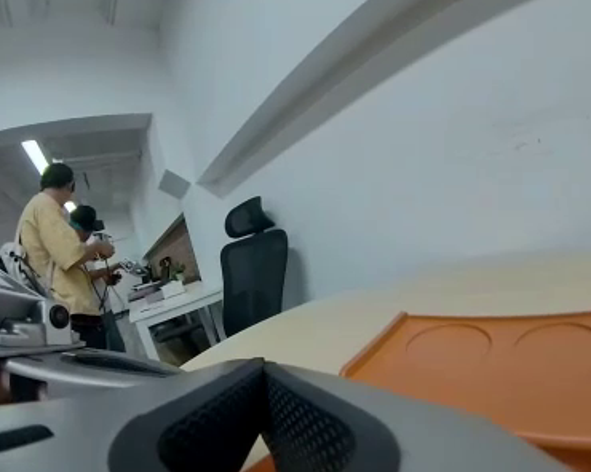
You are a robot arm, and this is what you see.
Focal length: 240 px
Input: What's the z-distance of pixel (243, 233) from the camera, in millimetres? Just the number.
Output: 1243
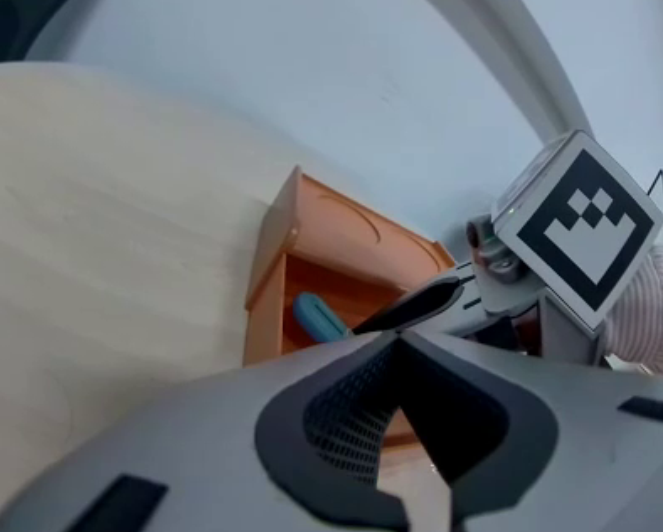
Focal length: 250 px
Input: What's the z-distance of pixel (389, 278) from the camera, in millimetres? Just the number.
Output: 230
